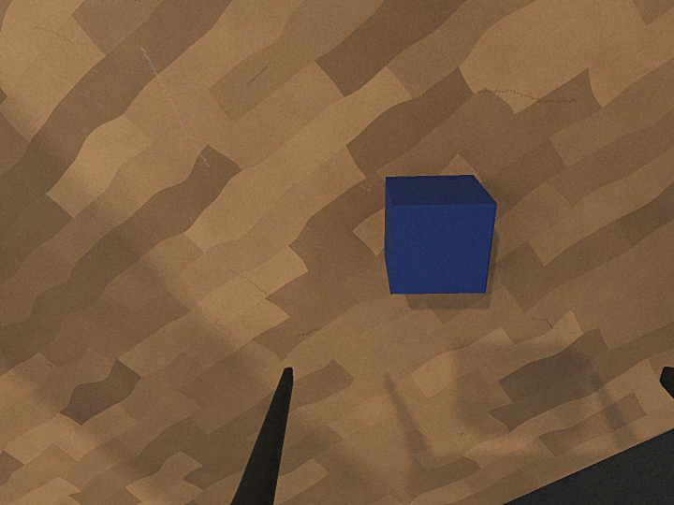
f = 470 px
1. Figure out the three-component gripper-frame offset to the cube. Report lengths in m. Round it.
0.00 m left; 0.02 m up; 0.05 m forward.
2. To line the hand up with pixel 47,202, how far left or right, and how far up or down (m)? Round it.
0.15 m left; 0.02 m up.
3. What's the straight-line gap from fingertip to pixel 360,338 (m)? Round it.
0.10 m.
